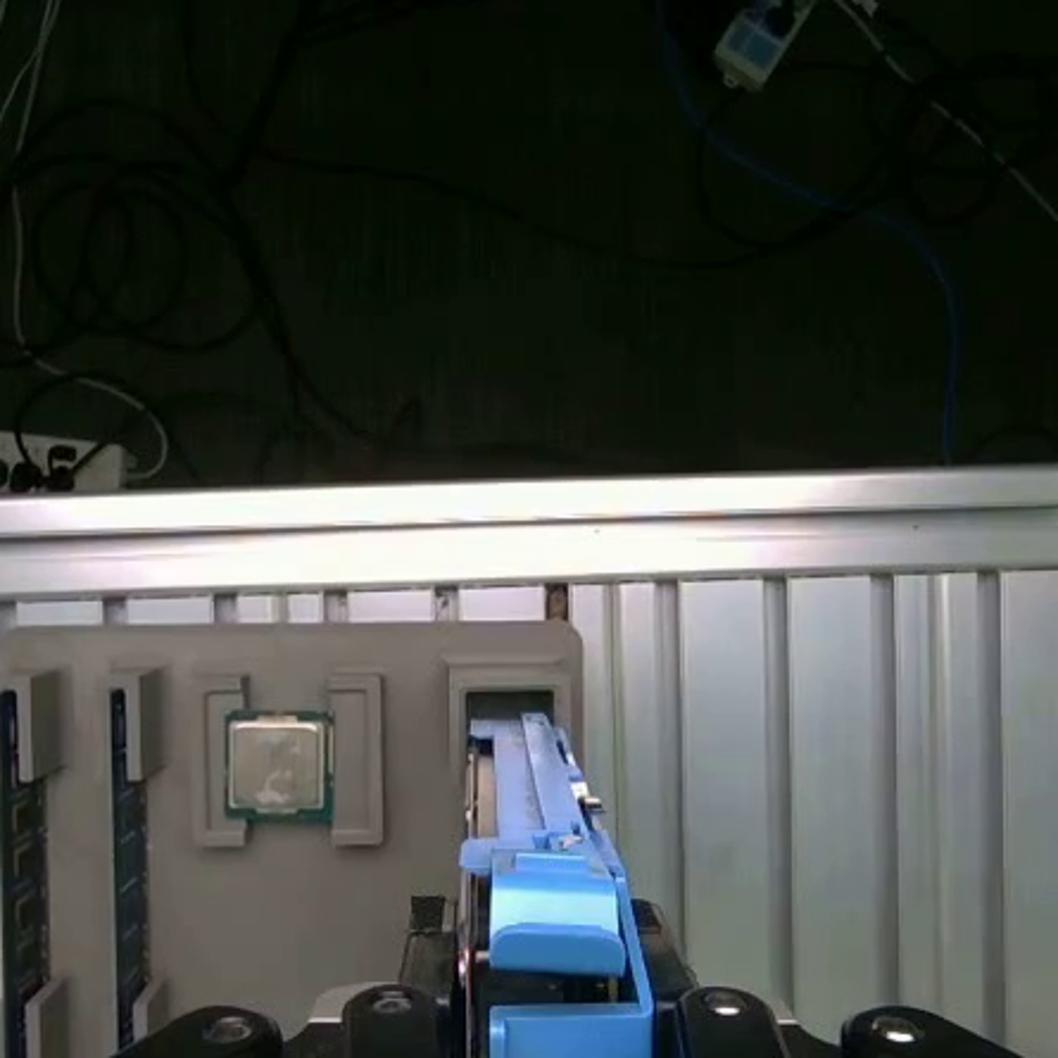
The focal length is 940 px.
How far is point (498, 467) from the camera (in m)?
1.17
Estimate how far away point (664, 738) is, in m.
0.34
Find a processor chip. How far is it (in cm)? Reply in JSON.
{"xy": [276, 764], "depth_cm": 32.0}
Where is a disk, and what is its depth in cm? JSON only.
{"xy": [533, 790], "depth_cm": 19.4}
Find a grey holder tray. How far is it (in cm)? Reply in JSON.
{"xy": [369, 907], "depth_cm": 33.4}
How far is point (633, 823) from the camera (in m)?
0.34
